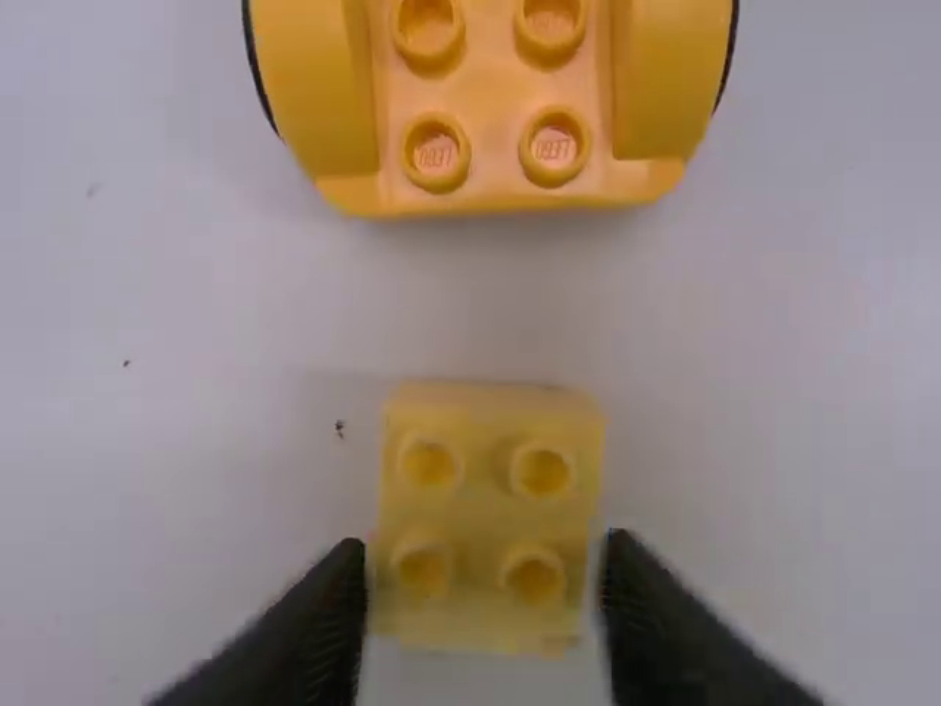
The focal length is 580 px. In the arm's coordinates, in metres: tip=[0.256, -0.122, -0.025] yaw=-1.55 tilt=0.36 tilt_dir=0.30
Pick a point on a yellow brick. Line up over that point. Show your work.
Yellow brick: at (493, 515)
Spot straight below the gripper: (486, 566)
Gap right in the image ≈ 0.002 m
Gap up in the image ≈ 0.013 m
Image right, in the arm's axes = (cos(yaw), sin(yaw)) = (cos(-1.55), sin(-1.55)) = (0.021, -1.000)
Image up, in the arm's axes = (-sin(yaw), cos(yaw)) = (1.000, 0.021)
Move = gap right * image right + gap up * image up = 0.002 * (0.021, -1.000) + 0.013 * (1.000, 0.021) = (0.013, -0.002) m
Target = tip + move = (0.256, -0.122) + (0.013, -0.002) = (0.269, -0.124) m
Length of the move = sqrt(0.013^2 + (-0.002)^2) = 0.013 m
Lined up before the move (within 0.02 m)? 0.013 < 0.02, so yes
